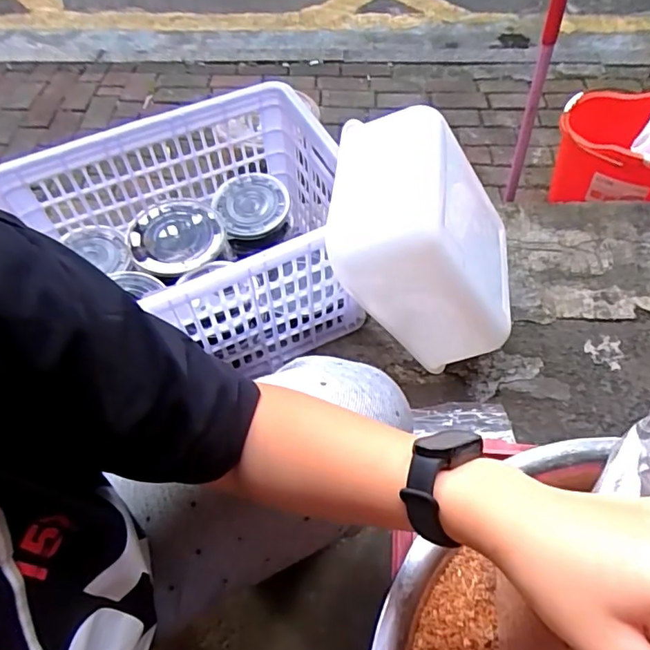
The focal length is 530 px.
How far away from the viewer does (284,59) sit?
7.206 ft

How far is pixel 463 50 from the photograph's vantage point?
2.095 meters

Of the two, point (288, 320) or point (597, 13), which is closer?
point (288, 320)

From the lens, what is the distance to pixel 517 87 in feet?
6.144

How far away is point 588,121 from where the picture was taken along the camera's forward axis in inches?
55.24

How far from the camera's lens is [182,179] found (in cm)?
95.4

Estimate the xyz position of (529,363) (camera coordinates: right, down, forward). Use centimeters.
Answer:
(35.0, 6.6, 90.3)

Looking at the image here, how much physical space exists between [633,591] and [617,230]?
101.0cm

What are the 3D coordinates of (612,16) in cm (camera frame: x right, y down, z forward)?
(125.3, -134.3, 230.2)

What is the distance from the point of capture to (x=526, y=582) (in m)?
0.228

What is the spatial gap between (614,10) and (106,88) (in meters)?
2.211

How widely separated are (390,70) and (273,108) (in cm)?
130.5

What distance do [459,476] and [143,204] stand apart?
83.7 centimetres

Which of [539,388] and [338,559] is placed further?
[539,388]

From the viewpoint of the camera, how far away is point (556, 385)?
88.2 centimetres

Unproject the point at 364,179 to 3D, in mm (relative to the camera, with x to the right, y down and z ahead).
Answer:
(56, -206, 750)

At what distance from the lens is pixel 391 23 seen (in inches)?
94.76

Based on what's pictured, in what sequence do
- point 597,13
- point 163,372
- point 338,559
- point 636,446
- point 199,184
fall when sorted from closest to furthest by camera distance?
1. point 163,372
2. point 636,446
3. point 338,559
4. point 199,184
5. point 597,13

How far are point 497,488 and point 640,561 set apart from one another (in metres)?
0.066

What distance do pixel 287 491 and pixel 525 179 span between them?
1.567 m

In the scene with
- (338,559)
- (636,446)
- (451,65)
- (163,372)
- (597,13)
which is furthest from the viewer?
(597,13)

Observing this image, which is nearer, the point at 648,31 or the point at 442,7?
the point at 648,31

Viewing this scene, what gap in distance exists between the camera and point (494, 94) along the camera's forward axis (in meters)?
1.857
